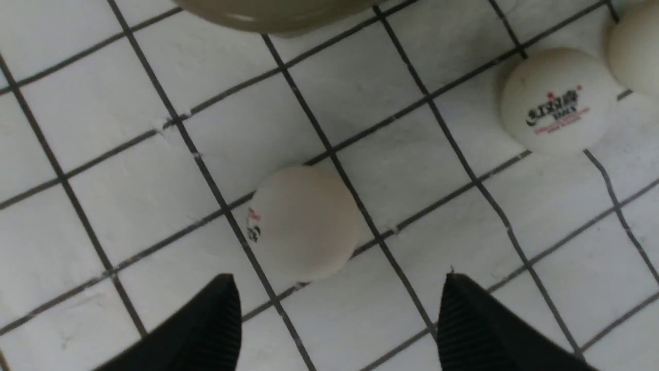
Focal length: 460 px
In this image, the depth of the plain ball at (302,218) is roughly 15.0 centimeters.
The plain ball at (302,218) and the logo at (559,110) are 9.8 centimeters apart.
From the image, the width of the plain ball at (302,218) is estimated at 4.0 centimeters.
